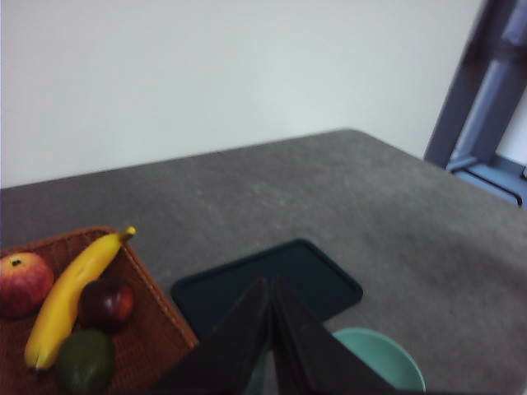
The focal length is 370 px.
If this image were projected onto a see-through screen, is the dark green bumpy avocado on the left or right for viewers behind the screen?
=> right
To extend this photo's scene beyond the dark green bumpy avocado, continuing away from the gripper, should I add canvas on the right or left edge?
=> left
